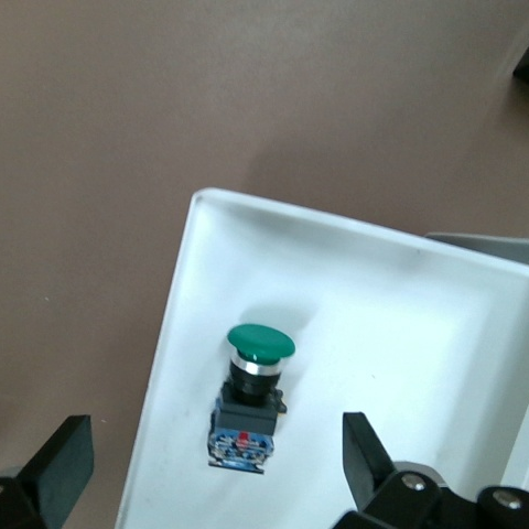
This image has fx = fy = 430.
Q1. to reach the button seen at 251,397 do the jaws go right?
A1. Yes.

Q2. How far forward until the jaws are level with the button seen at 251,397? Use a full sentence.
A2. Along where the gripper points, the separation between its tips and the button seen at 251,397 is 0.068 metres.

